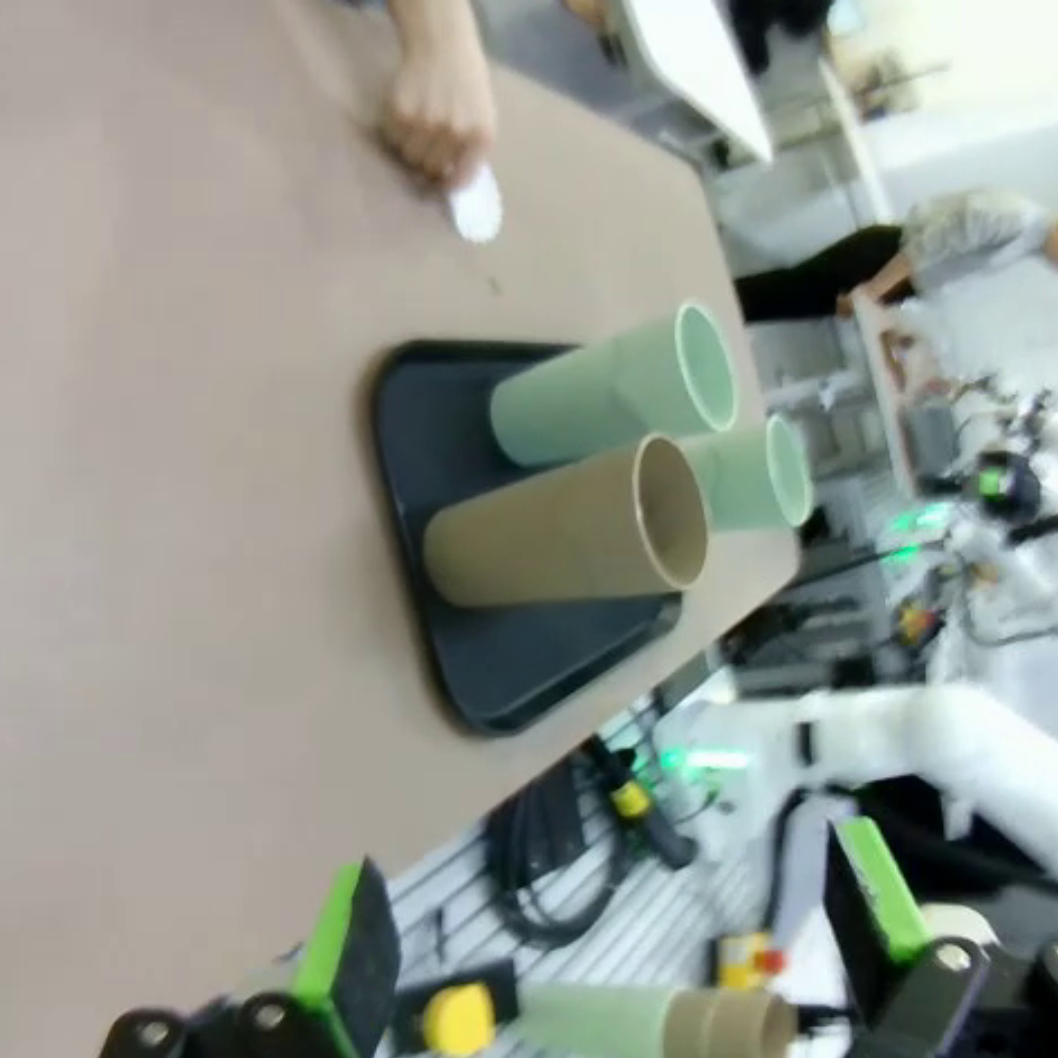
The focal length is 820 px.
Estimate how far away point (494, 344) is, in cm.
57.1
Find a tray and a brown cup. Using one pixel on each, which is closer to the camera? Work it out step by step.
Tray: at (509, 662), depth ≈ 54.6 cm
Brown cup: at (608, 525), depth ≈ 41.2 cm
Compare the depths: 41.2 < 54.6
Closer: brown cup
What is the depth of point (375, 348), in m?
0.49
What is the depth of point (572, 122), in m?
0.77
